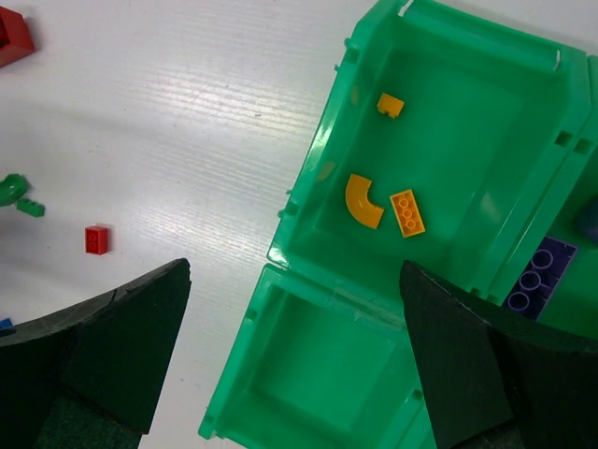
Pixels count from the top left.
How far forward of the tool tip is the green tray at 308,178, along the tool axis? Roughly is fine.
7 centimetres
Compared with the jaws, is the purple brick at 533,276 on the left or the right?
right
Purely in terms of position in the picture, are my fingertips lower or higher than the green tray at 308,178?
lower
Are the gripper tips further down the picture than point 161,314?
no
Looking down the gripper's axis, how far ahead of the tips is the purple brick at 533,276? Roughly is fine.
5 centimetres
